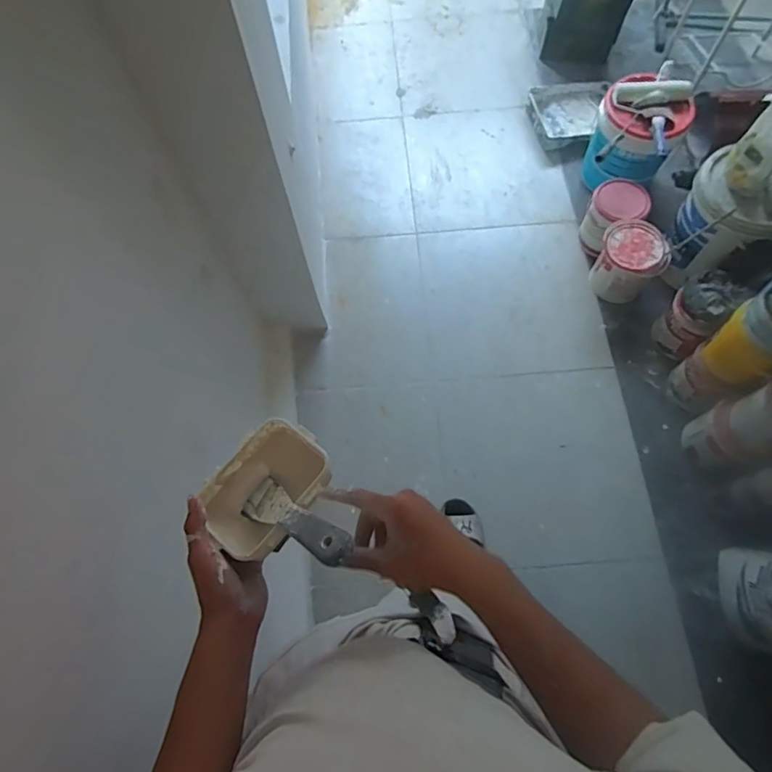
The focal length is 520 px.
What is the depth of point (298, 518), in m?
0.506
